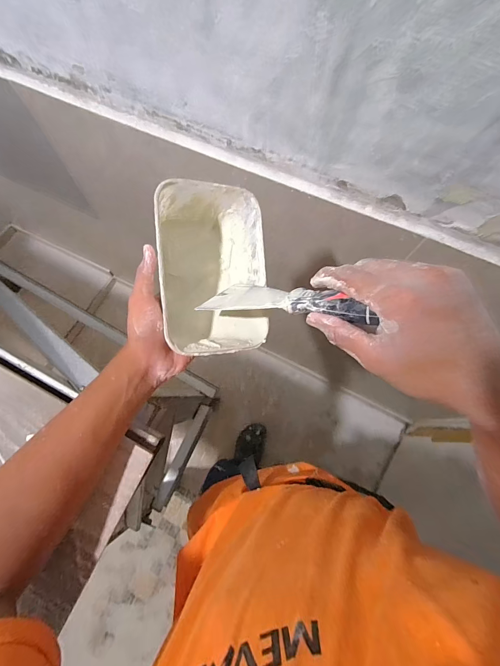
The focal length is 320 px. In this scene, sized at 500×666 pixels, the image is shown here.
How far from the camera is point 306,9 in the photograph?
284mm

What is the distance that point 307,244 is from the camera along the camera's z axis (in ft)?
2.21

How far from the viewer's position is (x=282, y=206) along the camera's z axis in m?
0.65

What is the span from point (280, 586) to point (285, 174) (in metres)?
0.49

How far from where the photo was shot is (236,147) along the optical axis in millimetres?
477

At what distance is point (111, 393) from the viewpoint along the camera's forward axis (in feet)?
1.09

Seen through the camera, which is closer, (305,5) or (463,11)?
(463,11)

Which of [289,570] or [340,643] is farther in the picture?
[289,570]

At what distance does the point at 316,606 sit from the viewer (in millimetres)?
250

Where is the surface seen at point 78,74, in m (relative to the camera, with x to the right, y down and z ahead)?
(-0.290, -0.438, 0.475)

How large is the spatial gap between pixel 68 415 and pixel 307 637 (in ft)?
0.84

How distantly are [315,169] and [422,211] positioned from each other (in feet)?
0.52

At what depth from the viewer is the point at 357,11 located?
0.891ft

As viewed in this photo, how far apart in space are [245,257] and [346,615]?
30.9cm

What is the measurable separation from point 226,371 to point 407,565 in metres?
1.22

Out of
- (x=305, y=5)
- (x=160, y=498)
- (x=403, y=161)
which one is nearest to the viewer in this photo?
(x=305, y=5)

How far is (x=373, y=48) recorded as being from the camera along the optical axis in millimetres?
293

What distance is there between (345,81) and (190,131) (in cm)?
26.1

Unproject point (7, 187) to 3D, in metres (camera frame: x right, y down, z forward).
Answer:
(-1.118, -0.679, 1.343)

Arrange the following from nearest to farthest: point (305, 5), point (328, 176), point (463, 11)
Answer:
point (463, 11) < point (305, 5) < point (328, 176)

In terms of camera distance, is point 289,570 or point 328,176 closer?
point 289,570

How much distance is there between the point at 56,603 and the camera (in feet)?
1.12

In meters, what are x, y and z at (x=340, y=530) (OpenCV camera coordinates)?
(0.082, 0.181, 0.340)
